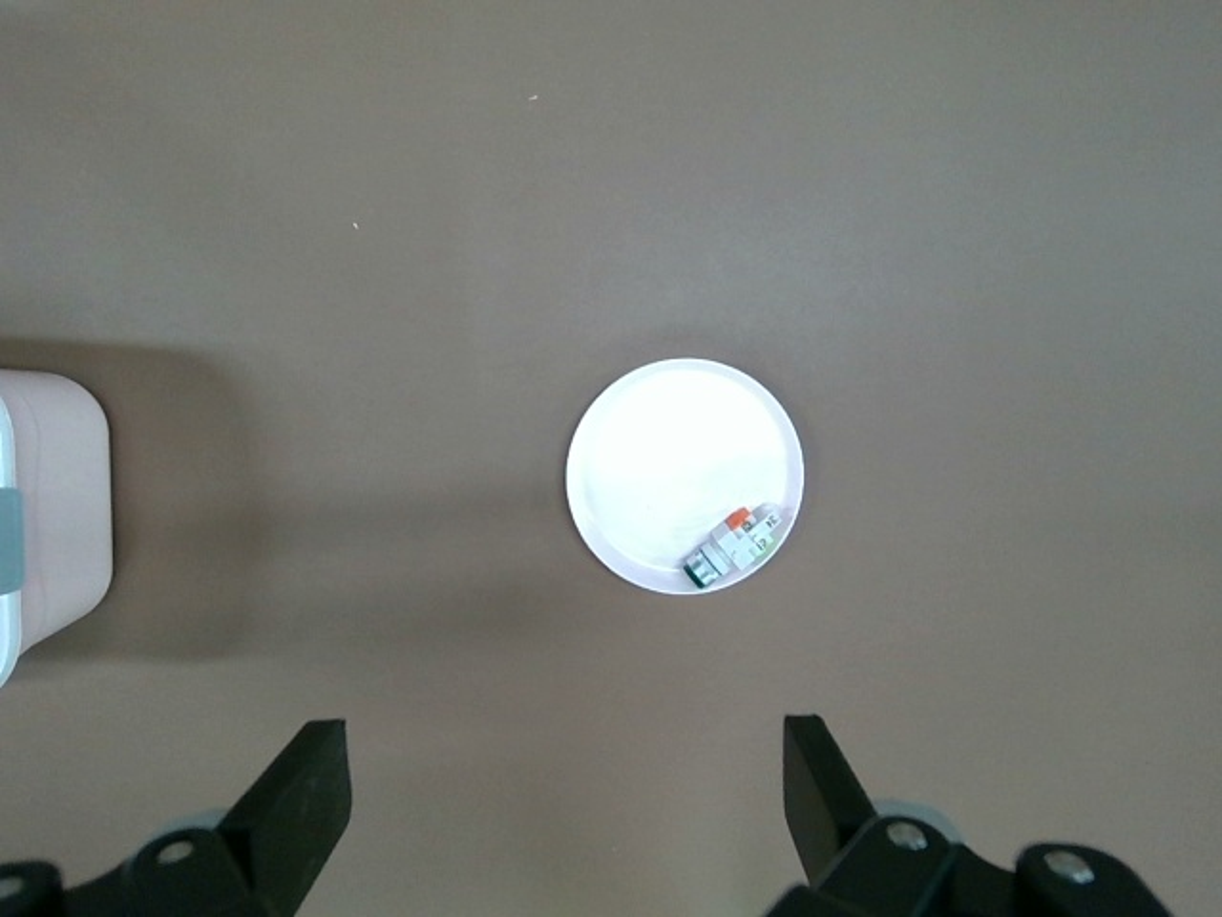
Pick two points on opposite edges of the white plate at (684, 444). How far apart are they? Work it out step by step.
True span: about 18.4 cm
Edges: (568, 476), (802, 476)
Span in the image = 802 - 568 = 234 px
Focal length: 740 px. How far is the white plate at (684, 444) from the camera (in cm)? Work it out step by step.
Depth = focal length * true span / span in the image = 740 * 18.4 / 234 = 58.2 cm
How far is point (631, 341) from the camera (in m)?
0.578
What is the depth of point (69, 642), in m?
0.605
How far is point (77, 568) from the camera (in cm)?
53.1
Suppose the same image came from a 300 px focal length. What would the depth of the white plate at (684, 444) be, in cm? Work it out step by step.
Depth = focal length * true span / span in the image = 300 * 18.4 / 234 = 23.6 cm
